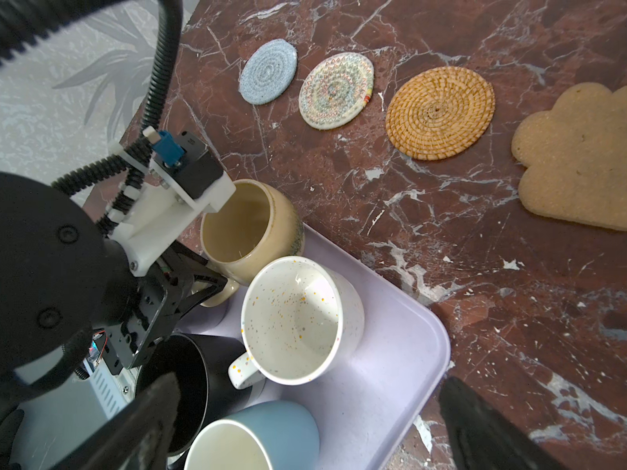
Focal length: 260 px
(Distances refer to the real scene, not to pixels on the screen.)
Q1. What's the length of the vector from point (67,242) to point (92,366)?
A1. 47 centimetres

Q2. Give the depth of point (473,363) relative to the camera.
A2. 23 centimetres

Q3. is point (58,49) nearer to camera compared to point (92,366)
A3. nope

